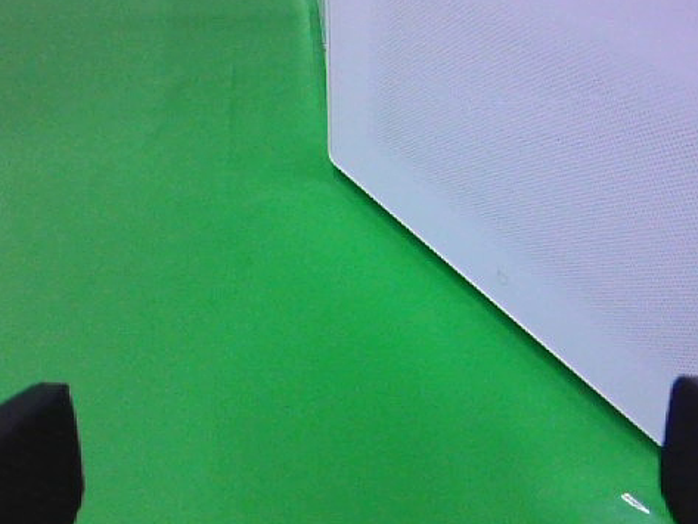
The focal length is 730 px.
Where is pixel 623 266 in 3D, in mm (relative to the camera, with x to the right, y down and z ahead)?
(130, 2, 341)

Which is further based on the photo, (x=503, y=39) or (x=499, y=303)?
(x=499, y=303)

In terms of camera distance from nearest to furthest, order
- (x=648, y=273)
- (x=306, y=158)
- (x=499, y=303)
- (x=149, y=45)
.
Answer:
(x=648, y=273)
(x=499, y=303)
(x=306, y=158)
(x=149, y=45)

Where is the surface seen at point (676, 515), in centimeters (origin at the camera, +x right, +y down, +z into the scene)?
(5.2, 4.0, 11.5)

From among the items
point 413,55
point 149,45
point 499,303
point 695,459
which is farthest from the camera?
point 149,45

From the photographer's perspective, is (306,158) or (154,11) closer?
(306,158)

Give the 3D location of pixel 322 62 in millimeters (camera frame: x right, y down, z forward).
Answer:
(-24, -178, 647)

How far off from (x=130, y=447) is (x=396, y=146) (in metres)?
0.235

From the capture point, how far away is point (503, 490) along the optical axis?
1.267 ft

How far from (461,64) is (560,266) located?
117 mm

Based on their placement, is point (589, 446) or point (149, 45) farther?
point (149, 45)

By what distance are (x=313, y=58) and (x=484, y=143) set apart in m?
0.313

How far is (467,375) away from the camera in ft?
1.419

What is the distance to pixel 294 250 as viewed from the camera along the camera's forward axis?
1.640ft

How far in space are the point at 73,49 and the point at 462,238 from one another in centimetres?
42.3

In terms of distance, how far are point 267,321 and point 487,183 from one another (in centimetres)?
16.3

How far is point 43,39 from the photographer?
0.675 meters

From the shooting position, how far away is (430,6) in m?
0.366

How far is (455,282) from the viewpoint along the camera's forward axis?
0.479 m

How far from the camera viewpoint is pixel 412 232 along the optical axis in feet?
1.665

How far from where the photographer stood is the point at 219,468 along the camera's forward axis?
0.397 m

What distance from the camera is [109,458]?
40.2 cm

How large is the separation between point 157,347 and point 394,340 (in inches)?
5.68
